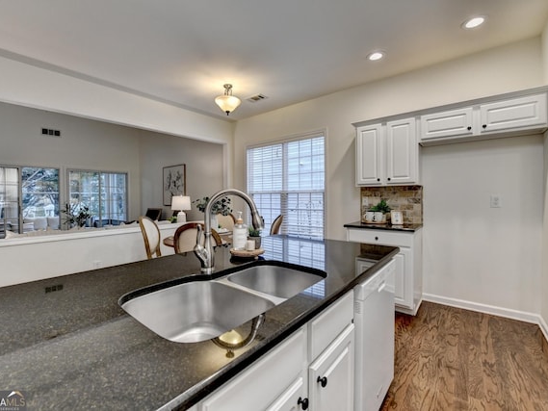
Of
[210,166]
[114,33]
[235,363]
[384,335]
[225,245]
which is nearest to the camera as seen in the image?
[235,363]

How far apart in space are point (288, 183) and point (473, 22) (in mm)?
2877

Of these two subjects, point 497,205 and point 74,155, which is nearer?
point 497,205

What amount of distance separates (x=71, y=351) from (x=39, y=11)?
2876 mm

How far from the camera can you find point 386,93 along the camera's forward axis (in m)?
3.51

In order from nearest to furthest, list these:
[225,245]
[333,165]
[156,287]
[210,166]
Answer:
[156,287] → [225,245] → [333,165] → [210,166]

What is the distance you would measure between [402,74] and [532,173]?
69.0 inches

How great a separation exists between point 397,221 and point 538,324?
61.8 inches

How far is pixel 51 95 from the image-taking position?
10.5 ft

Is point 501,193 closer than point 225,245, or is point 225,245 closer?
point 225,245

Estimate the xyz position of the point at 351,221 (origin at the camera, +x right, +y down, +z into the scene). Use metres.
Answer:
(1.07, 0.23, 3.83)

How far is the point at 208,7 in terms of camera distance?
2.24m

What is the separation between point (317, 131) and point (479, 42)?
2.03m

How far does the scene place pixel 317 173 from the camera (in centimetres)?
418

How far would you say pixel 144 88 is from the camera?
12.3 ft

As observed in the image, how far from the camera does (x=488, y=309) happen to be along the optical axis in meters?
2.92

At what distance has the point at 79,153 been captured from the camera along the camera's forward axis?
660cm

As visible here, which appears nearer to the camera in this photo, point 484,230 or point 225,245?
point 225,245

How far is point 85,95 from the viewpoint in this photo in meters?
3.45

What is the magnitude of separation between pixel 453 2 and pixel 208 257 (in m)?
2.67

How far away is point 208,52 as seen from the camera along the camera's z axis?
2896 mm

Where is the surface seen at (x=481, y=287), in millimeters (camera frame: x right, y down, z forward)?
(2234, 884, 2966)

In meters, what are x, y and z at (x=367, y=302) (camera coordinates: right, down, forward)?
(0.45, 0.47, 1.33)
